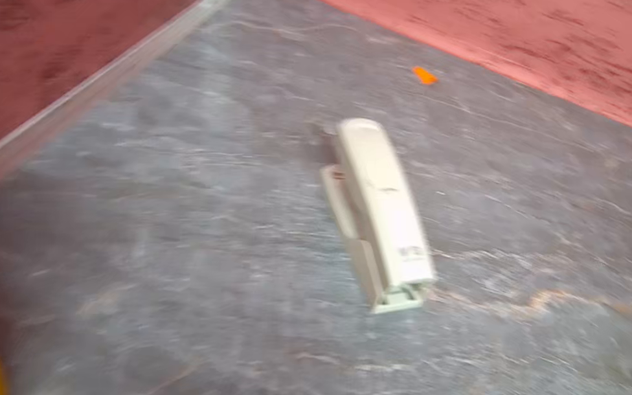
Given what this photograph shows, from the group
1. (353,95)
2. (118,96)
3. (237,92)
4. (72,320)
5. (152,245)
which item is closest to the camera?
(72,320)

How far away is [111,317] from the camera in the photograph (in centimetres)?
19.7

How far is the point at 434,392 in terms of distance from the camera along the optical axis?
0.21 m

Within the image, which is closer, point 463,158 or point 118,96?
point 118,96

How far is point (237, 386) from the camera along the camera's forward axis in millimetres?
189

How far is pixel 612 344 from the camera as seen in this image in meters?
0.25

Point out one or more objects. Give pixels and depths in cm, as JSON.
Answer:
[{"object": "beige stapler", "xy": [381, 213], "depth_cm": 22.4}]

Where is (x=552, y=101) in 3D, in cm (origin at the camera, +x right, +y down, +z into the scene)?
(24.0, -9.0, 44.7)

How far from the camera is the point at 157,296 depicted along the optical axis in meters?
0.21

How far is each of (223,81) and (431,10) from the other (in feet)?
0.87

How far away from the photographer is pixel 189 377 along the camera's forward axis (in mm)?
187

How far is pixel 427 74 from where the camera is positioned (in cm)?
42.1

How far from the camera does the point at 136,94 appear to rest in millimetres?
306

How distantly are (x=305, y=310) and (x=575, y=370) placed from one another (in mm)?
152

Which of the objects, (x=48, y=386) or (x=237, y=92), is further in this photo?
(x=237, y=92)

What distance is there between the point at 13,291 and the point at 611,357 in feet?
1.03

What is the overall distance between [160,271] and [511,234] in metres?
0.23

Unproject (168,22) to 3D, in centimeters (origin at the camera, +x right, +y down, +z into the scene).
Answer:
(-15.6, -17.2, 47.4)
